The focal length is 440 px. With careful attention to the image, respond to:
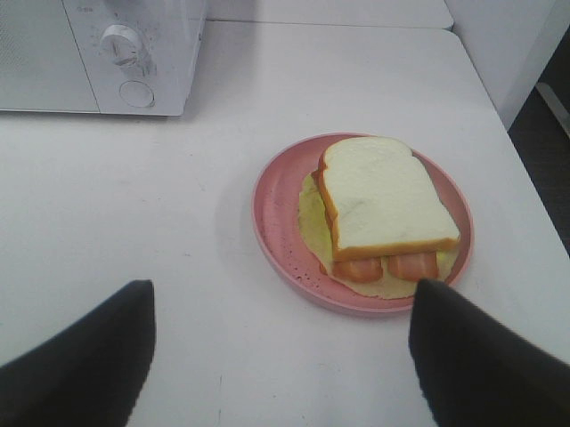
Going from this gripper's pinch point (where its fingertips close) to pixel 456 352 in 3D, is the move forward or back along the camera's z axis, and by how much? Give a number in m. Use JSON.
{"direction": "back", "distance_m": 0.024}

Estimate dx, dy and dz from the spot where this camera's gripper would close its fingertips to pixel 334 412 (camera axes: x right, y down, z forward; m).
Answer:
(0.036, 0.128, 0.212)

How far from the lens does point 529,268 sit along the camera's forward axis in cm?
42.3

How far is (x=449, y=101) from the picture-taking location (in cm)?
58.2

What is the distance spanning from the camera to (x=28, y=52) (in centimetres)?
45.1

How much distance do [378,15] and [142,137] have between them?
433 millimetres

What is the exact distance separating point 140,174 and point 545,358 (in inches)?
17.57

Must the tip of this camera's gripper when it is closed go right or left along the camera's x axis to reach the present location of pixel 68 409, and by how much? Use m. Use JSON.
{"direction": "left", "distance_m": 0.035}

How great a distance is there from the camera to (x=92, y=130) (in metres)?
0.52

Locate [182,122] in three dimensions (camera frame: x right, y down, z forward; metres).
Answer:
(-0.123, -0.090, 0.532)

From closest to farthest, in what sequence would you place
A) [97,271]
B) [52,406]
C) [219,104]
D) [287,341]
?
[52,406] < [287,341] < [97,271] < [219,104]

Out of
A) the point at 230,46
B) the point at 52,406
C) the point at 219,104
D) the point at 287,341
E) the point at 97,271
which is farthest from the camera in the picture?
the point at 230,46

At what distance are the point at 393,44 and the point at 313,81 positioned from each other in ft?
0.52

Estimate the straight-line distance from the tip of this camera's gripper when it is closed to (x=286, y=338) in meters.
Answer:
0.26

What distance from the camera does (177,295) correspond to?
0.39 meters

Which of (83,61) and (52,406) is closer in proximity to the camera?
(52,406)

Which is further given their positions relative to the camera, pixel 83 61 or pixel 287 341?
pixel 83 61

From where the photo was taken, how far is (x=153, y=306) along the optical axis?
0.12 meters

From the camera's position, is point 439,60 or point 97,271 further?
point 439,60

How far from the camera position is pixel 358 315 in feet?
1.23

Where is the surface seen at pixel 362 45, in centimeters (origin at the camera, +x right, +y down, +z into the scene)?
(11.4, -22.4, 65.8)

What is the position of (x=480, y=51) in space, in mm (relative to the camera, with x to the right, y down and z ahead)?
(272, -204, 627)

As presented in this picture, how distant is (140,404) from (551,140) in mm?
1787

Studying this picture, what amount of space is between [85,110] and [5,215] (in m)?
0.14

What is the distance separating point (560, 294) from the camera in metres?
0.41

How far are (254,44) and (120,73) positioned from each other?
0.778 ft

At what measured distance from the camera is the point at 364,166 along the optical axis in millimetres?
422
